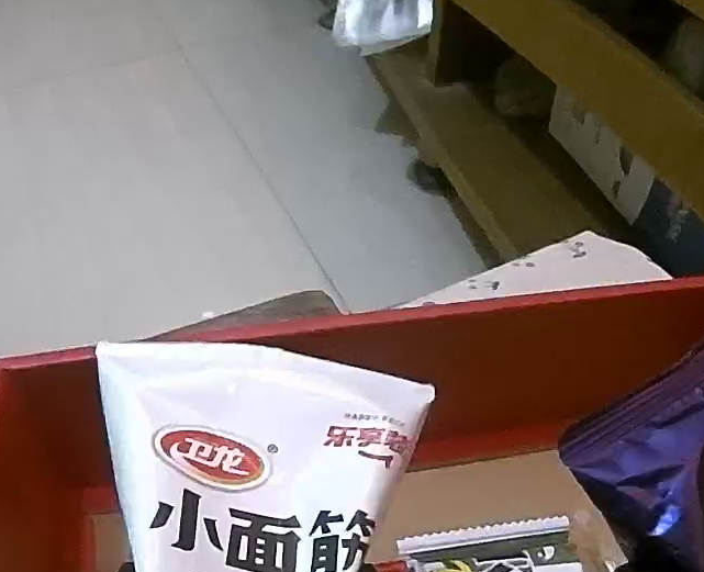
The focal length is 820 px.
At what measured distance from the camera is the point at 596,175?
68.5 cm

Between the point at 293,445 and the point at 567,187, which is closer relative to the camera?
the point at 293,445

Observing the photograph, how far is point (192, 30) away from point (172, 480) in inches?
44.82

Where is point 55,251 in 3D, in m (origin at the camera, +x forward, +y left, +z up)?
(0.797, 0.299, 0.039)

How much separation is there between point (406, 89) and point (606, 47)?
33.2 cm

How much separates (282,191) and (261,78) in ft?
0.855

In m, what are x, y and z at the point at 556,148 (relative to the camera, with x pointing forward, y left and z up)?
(0.731, -0.187, 0.128)

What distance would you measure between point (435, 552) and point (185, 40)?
3.446 ft

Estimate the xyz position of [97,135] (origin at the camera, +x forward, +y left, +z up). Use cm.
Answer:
(96.0, 30.5, 18.9)

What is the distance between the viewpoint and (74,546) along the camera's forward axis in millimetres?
250

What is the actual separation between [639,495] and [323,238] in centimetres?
68.5

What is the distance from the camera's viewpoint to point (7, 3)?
1284mm

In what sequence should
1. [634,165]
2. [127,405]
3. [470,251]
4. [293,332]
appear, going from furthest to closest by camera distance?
[470,251]
[634,165]
[293,332]
[127,405]

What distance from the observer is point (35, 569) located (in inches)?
8.26

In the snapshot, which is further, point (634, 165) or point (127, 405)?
point (634, 165)

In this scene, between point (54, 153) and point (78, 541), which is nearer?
point (78, 541)

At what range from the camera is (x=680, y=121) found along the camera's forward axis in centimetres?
44.4

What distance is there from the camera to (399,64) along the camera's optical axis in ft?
2.761

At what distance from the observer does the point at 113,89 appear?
1045mm

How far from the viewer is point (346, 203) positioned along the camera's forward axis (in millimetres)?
867

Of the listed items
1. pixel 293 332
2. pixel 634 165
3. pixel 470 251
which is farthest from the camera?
pixel 470 251

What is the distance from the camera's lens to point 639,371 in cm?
29.0

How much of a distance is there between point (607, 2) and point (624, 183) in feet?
0.564
